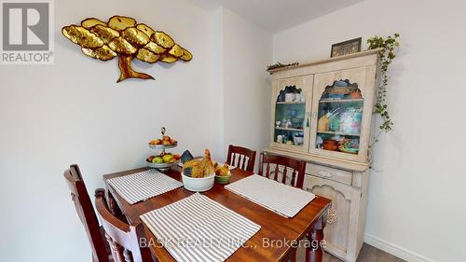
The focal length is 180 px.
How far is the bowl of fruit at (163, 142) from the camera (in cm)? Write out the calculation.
Opposite edges: (148, 142), (177, 141)
Physical size ≈ 22.3 cm
Size in pixels = √((177 - 148)² + (142 - 141)²) = 29 px
Depth = focal length · physical size / size in pixels = 180 · 22.3 / 29 = 138.4 cm
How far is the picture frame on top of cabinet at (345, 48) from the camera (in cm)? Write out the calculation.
Opposite edges: (330, 51), (361, 44)
Physical size ≈ 31.8 cm
Size in pixels = √((361 - 330)² + (51 - 44)²) = 32 px
Depth = focal length · physical size / size in pixels = 180 · 31.8 / 32 = 178.9 cm
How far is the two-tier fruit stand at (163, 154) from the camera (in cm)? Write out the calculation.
Opposite edges: (148, 165), (176, 139)
Physical size ≈ 28.8 cm
Size in pixels = √((176 - 148)² + (165 - 139)²) = 38 px
Depth = focal length · physical size / size in pixels = 180 · 28.8 / 38 = 136.4 cm
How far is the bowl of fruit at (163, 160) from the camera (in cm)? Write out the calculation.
Opposite edges: (147, 165), (180, 157)
Physical size ≈ 25.8 cm
Size in pixels = √((180 - 147)² + (165 - 157)²) = 34 px
Depth = focal length · physical size / size in pixels = 180 · 25.8 / 34 = 136.6 cm
